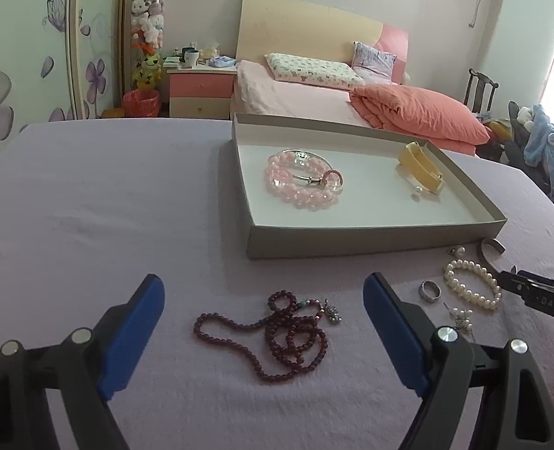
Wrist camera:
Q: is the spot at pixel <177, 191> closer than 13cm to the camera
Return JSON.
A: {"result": false}
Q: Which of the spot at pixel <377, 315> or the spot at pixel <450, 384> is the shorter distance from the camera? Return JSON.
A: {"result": "spot at pixel <450, 384>"}
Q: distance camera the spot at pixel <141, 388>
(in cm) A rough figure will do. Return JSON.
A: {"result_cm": 13}
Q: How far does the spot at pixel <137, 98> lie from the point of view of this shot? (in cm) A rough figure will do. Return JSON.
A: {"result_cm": 162}
